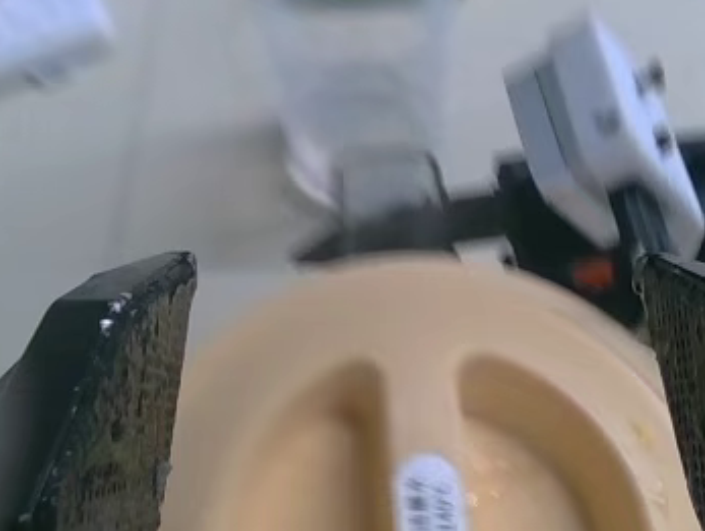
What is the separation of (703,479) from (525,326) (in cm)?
8.6

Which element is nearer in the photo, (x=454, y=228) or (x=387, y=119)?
(x=454, y=228)

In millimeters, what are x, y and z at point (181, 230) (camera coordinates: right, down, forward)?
(-89, -19, 421)

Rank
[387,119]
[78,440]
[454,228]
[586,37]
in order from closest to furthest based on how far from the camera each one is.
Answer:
[78,440] → [586,37] → [454,228] → [387,119]

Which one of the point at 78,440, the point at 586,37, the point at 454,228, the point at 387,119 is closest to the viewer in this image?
the point at 78,440

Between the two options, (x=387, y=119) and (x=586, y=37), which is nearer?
(x=586, y=37)

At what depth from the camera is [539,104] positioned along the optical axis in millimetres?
205

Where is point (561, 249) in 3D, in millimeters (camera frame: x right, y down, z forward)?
(57, -5, 219)

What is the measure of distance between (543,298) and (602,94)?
0.05 metres

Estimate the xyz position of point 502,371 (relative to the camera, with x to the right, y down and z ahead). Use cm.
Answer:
(3.0, 2.1, 16.2)

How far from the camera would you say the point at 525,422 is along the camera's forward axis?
0.530ft

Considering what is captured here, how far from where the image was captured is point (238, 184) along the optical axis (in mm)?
435

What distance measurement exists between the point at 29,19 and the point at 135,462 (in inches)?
18.56

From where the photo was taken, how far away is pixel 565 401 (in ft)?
0.51

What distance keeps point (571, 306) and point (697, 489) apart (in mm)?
98

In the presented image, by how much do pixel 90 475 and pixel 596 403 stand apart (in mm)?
112

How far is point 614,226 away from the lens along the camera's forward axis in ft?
0.66

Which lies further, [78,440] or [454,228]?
[454,228]

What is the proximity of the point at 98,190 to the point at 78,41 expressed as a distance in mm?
108

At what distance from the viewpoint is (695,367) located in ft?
0.29

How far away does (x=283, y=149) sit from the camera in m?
0.44

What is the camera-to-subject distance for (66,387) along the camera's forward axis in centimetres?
6.5

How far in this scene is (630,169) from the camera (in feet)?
0.62
